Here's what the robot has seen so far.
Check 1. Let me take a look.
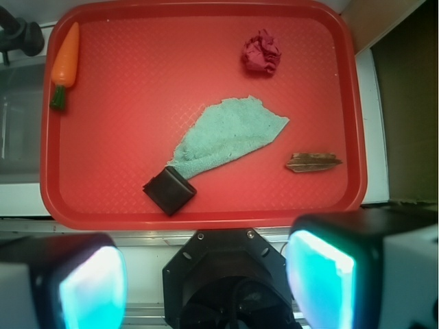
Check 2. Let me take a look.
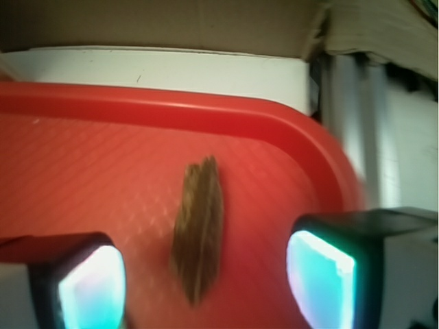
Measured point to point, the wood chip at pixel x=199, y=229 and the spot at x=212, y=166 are 3.2 cm apart.
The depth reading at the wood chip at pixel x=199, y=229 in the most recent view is 10.7 cm.
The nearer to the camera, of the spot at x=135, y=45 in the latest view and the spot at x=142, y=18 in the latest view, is the spot at x=142, y=18 in the latest view.
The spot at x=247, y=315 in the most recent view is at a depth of 10.7 cm.
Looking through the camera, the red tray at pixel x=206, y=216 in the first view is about 27.8 cm away.
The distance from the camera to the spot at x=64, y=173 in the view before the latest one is 29.0 cm.
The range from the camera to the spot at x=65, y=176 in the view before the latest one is 29.0 cm.
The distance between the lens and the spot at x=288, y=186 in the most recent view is 12.3 cm.
